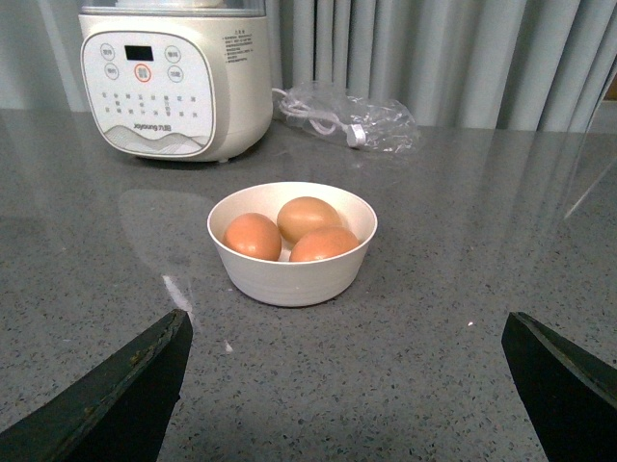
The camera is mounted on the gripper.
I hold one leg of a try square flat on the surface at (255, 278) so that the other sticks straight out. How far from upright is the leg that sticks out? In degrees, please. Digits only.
74
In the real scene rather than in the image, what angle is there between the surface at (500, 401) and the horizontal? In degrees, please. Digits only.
0
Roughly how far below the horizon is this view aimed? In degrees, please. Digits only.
30
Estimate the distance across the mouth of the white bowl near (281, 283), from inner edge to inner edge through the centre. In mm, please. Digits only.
111
